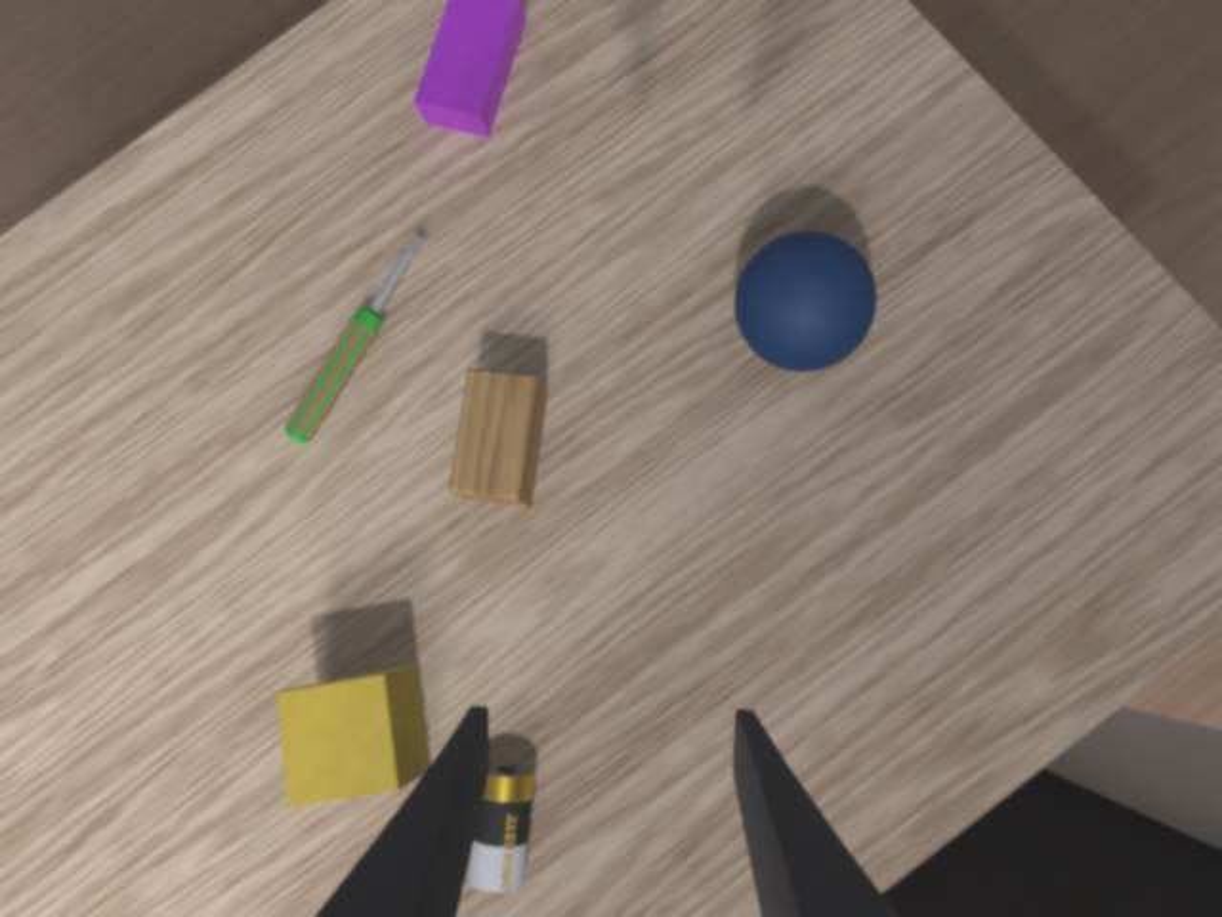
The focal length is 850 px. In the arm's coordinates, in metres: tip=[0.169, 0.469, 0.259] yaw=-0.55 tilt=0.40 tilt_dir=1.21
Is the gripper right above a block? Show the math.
Block: pixel (499, 438)
Going straight down, the gripper lands at: (661, 644)
Offset right in the picture ≈ -0.076 m
Offset up in the picture ≈ 0.097 m
Picture right, in the arm's axes = (cos(yaw), sin(yaw)) = (cos(-0.55), sin(-0.55)) = (0.853, -0.523)
Picture up, in the arm's axes = (-sin(yaw), cos(yaw)) = (0.523, 0.853)
Move = offset right × picture right + offset up × picture up = -0.076 × (0.853, -0.523) + 0.097 × (0.523, 0.853) = (-0.014, 0.122) m
Target = tip + move = (0.169, 0.469) + (-0.014, 0.122) = (0.155, 0.591) m
Distance to move = √((-0.014)² + 0.122²) = 0.123 m
Lined up (within 0.02 m)? 0.123 ≥ 0.02, so no
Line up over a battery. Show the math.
Battery: pixel (503, 831)
Going straight down, the gripper lands at: (661, 644)
Offset right in the picture ≈ -0.071 m
Offset up in the picture ≈ -0.082 m
Picture right, in the arm's axes = (cos(yaw), sin(yaw)) = (cos(-0.55), sin(-0.55)) = (0.853, -0.523)
Picture up, in the arm's axes = (-sin(yaw), cos(yaw)) = (0.523, 0.853)
Move = offset right × picture right + offset up × picture up = -0.071 × (0.853, -0.523) + (-0.082) × (0.523, 0.853) = (-0.103, -0.033) m
Target = tip + move = (0.169, 0.469) + (-0.103, -0.033) = (0.066, 0.436) m
Distance to move = √((-0.103)² + (-0.033)²) = 0.108 m
Already lined up (within 0.02 m)? 0.108 ≥ 0.02, so no
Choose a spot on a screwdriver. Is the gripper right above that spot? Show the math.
Screwdriver: pixel (346, 356)
Going straight down, the gripper lands at: (661, 644)
Offset right in the picture ≈ -0.163 m
Offset up in the picture ≈ 0.145 m
Picture right, in the arm's axes = (cos(yaw), sin(yaw)) = (cos(-0.55), sin(-0.55)) = (0.853, -0.523)
Picture up, in the arm's axes = (-sin(yaw), cos(yaw)) = (0.523, 0.853)
Move = offset right × picture right + offset up × picture up = -0.163 × (0.853, -0.523) + 0.145 × (0.523, 0.853) = (-0.063, 0.209) m
Target = tip + move = (0.169, 0.469) + (-0.063, 0.209) = (0.106, 0.678) m
Distance to move = √((-0.063)² + 0.209²) = 0.218 m
Lined up (within 0.02 m)? 0.218 ≥ 0.02, so no
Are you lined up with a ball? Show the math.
Ball: pixel (804, 300)
Going straight down, the gripper lands at: (661, 644)
Offset right in the picture ≈ 0.065 m
Offset up in the picture ≈ 0.152 m
Picture right, in the arm's axes = (cos(yaw), sin(yaw)) = (cos(-0.55), sin(-0.55)) = (0.853, -0.523)
Picture up, in the arm's axes = (-sin(yaw), cos(yaw)) = (0.523, 0.853)
Move = offset right × picture right + offset up × picture up = 0.065 × (0.853, -0.523) + 0.152 × (0.523, 0.853) = (0.135, 0.096) m
Target = tip + move = (0.169, 0.469) + (0.135, 0.096) = (0.304, 0.565) m
Distance to move = √(0.135² + 0.096²) = 0.166 m
Lined up (within 0.02 m)? 0.166 ≥ 0.02, so no
